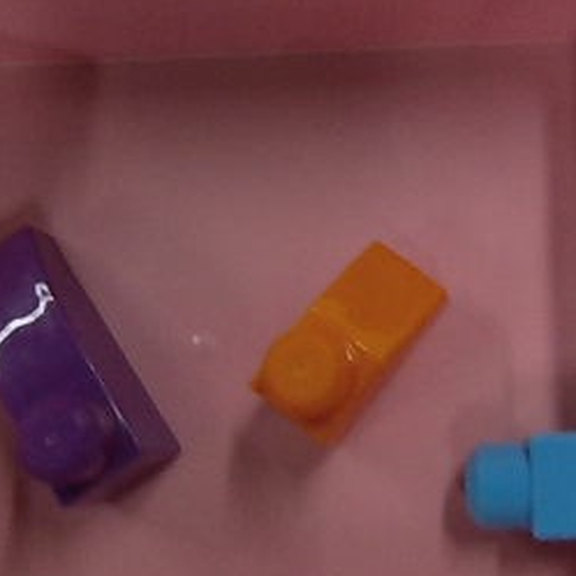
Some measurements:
[request] What size is the orange block near (331, 362) along its longest edge?
[reply] 6.3 centimeters
[request] Measure the width of the orange block near (331, 362) from the image.
[reply] 3.3 centimeters
[request] Which one is deeper in the image, the pink box near (223, 96) or the orange block near (331, 362)?
[reply] the pink box
